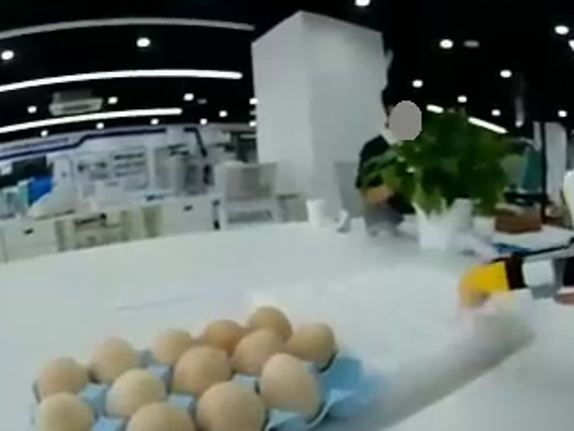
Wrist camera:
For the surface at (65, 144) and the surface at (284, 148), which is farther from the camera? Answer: The surface at (65, 144) lies farther out.
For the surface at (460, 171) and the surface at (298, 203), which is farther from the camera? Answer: The surface at (298, 203) lies farther out.
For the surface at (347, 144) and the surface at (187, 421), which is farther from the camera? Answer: The surface at (347, 144) lies farther out.
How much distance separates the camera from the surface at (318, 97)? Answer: Approximately 3.65 m.
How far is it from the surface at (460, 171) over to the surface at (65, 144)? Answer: The distance is about 6.25 m.
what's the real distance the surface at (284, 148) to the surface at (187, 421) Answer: 3.95 m or so.
